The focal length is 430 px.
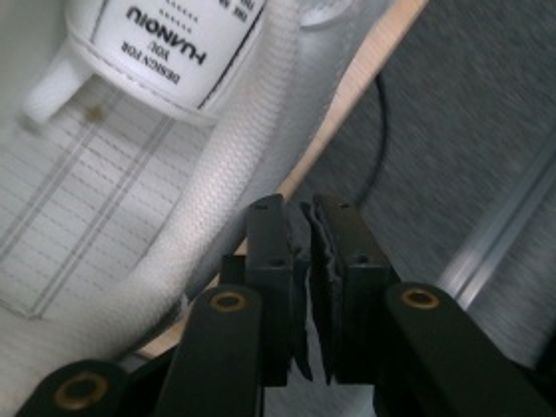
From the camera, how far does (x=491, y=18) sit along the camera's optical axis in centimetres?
91.3

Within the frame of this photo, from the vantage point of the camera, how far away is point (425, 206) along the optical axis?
3.027 feet

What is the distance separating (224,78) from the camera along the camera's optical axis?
0.117 m

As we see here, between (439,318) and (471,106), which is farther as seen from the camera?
(471,106)

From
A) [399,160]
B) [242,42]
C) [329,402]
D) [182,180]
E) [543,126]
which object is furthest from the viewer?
[543,126]

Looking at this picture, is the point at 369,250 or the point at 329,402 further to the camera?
the point at 329,402

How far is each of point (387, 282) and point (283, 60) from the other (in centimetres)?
6.1

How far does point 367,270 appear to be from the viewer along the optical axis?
0.245ft

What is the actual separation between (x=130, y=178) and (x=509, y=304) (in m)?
1.041

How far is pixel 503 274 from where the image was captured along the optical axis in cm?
97.8

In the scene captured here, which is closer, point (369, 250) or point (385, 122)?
point (369, 250)

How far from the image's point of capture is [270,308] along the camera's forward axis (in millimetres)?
76

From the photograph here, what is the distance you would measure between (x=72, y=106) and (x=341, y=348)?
0.114m

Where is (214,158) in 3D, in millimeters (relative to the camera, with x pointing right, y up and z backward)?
(-17, 13, -112)

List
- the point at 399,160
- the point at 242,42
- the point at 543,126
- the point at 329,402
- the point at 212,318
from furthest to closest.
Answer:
1. the point at 543,126
2. the point at 399,160
3. the point at 329,402
4. the point at 242,42
5. the point at 212,318

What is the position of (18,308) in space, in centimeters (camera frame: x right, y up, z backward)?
(-8.7, -3.3, -14.2)

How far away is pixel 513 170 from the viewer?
0.957 metres

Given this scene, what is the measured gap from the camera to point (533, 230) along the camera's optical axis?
981 millimetres

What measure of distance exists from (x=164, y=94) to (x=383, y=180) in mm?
823

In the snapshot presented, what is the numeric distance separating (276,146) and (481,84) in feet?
3.100

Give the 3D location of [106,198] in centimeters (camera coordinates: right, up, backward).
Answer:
(-5.8, 0.3, -14.4)

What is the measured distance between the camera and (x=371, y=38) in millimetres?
184

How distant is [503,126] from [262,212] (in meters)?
0.993
